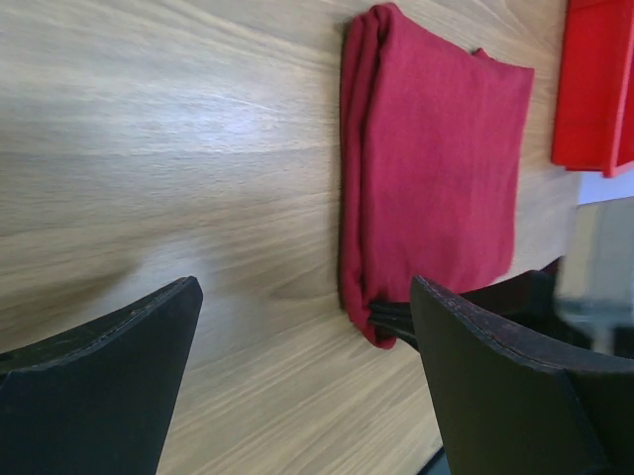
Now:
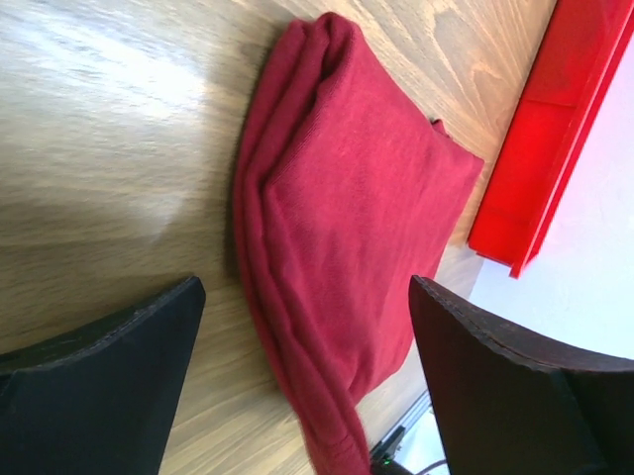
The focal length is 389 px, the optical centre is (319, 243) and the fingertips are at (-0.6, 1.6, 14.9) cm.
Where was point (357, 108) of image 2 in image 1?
[407, 57]
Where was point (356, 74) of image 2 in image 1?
[400, 36]
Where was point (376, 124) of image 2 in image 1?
[423, 64]
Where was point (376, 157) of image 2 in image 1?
[430, 88]
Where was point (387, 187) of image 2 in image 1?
[445, 108]
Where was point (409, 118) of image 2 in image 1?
[448, 53]
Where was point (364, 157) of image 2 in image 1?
[420, 90]
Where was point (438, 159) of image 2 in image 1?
[484, 78]
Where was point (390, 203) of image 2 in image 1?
[451, 120]
